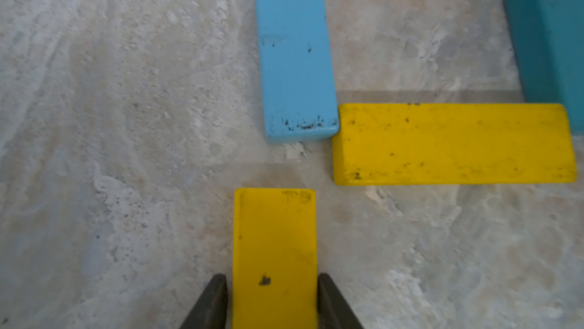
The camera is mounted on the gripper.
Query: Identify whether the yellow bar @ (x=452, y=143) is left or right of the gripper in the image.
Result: Confirmed: right.
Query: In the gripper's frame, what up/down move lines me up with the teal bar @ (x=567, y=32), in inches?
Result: The gripper's vertical error to the teal bar @ (x=567, y=32), expressed in its own frame, is 3.1 in up.
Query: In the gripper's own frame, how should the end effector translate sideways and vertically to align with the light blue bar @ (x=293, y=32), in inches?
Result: Move the gripper 0.3 in right and 3.1 in up.
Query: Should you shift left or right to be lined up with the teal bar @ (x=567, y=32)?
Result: Going by the photo, right.
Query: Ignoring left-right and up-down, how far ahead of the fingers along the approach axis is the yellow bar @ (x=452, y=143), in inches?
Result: Approx. 0.9 in.
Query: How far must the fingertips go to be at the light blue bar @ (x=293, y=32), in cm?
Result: The gap is 9.2 cm.
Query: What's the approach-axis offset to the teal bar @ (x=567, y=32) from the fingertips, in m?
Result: 0.050 m along the approach axis.
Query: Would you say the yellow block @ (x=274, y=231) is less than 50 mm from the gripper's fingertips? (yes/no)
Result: yes
